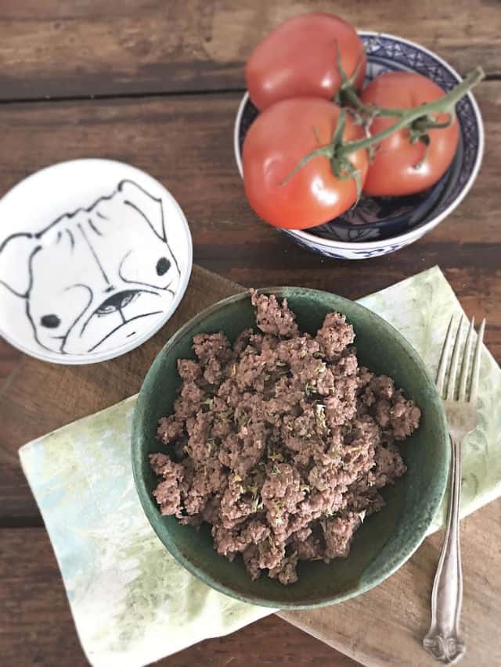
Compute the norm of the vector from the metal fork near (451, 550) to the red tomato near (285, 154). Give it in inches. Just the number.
8.9
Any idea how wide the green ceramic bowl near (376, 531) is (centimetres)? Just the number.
15.8
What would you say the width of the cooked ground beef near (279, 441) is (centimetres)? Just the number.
13.0
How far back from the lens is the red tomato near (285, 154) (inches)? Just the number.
19.7
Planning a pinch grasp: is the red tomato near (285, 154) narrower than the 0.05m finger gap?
no
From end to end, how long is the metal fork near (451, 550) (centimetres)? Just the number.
18.3
